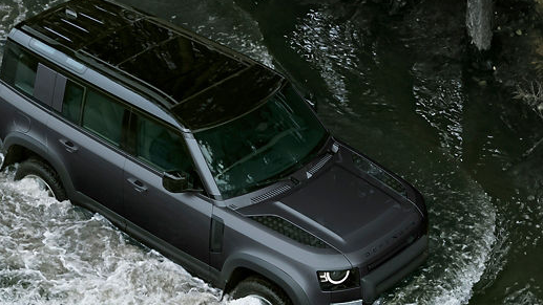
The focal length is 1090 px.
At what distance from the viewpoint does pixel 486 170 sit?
11.4 meters

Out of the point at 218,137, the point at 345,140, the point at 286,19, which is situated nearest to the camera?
the point at 218,137

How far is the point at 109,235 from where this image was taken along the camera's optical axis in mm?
10262

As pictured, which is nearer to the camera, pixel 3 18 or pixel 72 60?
pixel 72 60

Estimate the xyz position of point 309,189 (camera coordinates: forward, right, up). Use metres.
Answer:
(9.39, 0.32, -0.31)

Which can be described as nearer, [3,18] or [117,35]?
[117,35]

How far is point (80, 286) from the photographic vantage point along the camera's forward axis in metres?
9.69

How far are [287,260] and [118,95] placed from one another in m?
2.14

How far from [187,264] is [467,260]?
2609mm

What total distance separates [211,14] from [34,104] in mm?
4019

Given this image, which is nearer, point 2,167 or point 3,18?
point 2,167

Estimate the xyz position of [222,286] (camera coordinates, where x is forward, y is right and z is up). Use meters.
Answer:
(9.44, -0.42, -1.14)

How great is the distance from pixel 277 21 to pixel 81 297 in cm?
538

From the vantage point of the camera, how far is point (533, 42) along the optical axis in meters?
12.9

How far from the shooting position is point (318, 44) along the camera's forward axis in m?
13.4

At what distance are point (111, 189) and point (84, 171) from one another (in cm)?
36

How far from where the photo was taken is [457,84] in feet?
42.0

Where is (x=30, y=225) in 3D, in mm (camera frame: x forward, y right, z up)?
(10325, -2246, -681)

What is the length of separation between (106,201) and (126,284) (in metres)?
0.79

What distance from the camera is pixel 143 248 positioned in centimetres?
1011

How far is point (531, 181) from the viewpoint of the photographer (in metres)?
11.3

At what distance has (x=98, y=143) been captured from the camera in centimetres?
984

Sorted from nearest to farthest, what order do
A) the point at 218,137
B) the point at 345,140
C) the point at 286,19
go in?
1. the point at 218,137
2. the point at 345,140
3. the point at 286,19
